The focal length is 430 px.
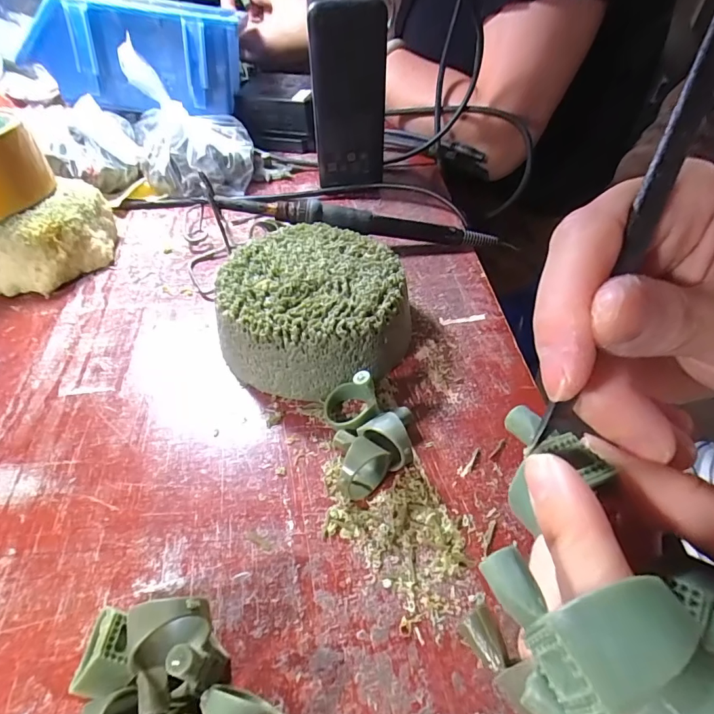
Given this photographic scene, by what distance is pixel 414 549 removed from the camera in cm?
17.7

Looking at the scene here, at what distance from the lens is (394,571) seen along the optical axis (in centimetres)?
17.2

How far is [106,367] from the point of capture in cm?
24.7

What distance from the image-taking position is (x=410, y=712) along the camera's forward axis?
0.468 ft

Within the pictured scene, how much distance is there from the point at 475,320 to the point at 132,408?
20.3 cm

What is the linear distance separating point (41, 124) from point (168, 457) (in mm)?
303

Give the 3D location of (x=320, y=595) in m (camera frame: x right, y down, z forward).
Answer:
(-0.014, 0.091, 0.166)

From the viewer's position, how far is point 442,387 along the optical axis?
0.235 metres

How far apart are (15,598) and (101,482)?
5.0cm

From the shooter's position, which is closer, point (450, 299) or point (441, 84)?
point (450, 299)

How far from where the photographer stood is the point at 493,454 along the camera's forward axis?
0.206 meters

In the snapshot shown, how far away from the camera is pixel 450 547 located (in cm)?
17.7

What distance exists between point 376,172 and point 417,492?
277 millimetres

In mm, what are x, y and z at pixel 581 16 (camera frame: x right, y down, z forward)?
(185, -281, 362)

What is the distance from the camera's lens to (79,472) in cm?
20.2

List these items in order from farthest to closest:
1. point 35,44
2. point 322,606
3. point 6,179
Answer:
point 35,44
point 6,179
point 322,606

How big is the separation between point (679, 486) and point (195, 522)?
6.79 inches

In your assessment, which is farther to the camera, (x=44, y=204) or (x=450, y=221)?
(x=450, y=221)

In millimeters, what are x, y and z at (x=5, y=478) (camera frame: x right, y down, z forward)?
(-164, 57, 200)

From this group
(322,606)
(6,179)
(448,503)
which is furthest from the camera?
(6,179)

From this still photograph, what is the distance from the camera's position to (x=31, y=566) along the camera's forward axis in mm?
174

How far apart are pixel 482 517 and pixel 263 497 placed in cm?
9.6

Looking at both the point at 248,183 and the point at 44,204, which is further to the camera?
the point at 248,183
